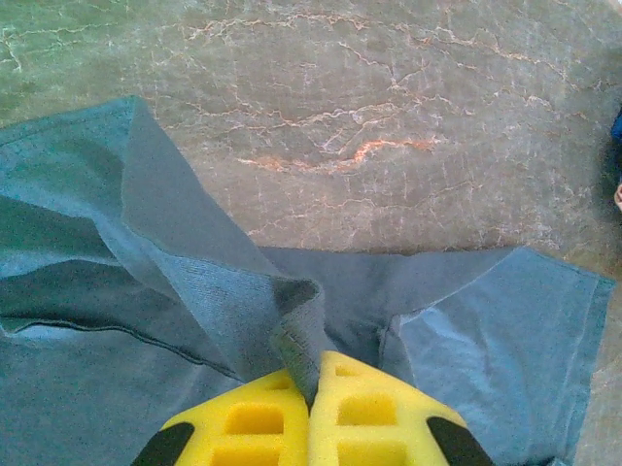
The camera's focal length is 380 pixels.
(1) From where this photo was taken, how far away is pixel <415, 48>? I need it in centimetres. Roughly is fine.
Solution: 32 centimetres
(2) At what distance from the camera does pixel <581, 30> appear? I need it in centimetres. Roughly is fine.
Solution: 42 centimetres
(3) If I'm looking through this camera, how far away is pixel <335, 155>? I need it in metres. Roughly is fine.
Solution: 0.29 metres
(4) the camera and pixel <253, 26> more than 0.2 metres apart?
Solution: Yes
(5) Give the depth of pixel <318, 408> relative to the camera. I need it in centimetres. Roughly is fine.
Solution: 7 centimetres
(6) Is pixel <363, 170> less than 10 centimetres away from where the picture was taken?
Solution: No
